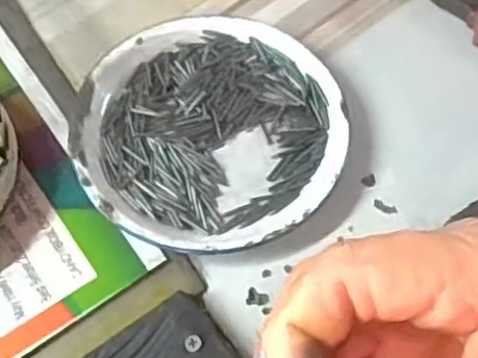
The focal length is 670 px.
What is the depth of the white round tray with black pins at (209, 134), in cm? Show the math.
Endpoints: (69, 134), (350, 134)
Actual size ~ 14.3 cm
Size in pixels = 350 - 69 = 281 px
Distance from the camera = focal length * actual size / size in pixels = 670 * 14.3 / 281 = 34.1 cm
